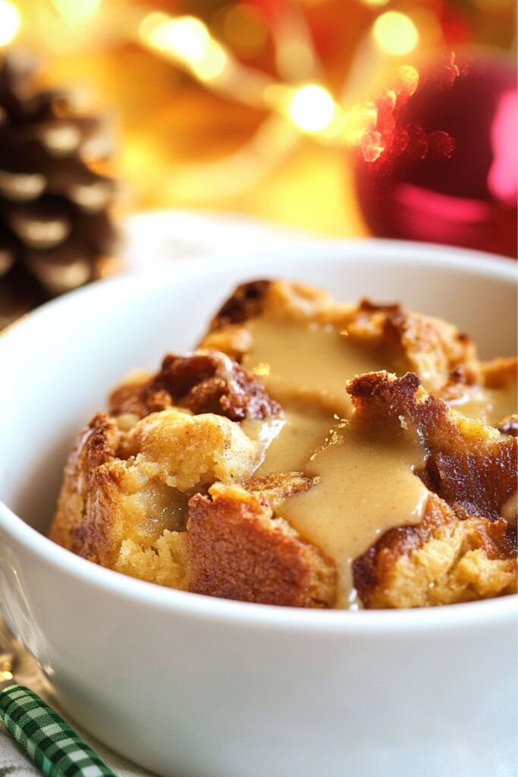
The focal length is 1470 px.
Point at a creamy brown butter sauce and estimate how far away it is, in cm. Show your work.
Pixel: (331, 446)
Endpoints: (285, 322), (353, 600)
Span in the image = sqrt((353 - 285)^2 + (600 - 322)^2) = 286 px
True span ≈ 5.5 cm
Distance from the camera = focal length * true span / span in the image = 1470 * 5.5 / 286 = 28.3 cm
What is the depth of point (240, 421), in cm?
29.6
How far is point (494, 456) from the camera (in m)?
0.285
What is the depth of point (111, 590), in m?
0.266
